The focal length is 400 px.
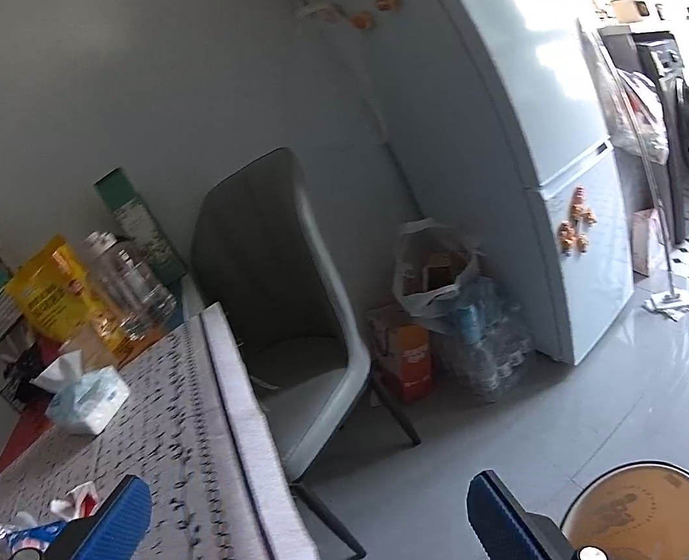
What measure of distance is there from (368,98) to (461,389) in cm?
95.3

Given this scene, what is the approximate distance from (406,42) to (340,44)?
0.271m

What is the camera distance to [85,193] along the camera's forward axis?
0.938 meters

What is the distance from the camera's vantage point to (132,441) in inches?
15.07

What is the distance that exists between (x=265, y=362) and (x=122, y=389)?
1.787 feet

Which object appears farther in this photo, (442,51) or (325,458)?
(325,458)

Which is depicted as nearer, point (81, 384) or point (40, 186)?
point (81, 384)

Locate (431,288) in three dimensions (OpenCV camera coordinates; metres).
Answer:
(0.249, 0.018, 1.132)

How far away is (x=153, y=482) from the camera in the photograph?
29.9cm

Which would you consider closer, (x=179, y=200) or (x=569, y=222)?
(x=569, y=222)

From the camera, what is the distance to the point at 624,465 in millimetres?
400

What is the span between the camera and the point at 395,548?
32.54 inches

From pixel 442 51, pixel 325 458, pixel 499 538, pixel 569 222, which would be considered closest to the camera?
pixel 499 538

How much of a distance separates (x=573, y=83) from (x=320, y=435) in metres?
1.106

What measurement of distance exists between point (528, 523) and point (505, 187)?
98.7 centimetres

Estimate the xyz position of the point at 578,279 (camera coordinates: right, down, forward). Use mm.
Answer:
(642, -31, 972)

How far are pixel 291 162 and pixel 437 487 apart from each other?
877 mm

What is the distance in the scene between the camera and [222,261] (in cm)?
105.0

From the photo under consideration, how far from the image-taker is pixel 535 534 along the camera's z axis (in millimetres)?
69

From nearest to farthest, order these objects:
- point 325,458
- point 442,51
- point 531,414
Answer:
point 442,51 → point 531,414 → point 325,458

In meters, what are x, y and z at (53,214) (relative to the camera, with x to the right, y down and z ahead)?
(-0.799, -0.229, 0.904)

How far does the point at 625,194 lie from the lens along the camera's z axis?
3.704 feet

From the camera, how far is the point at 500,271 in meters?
1.145
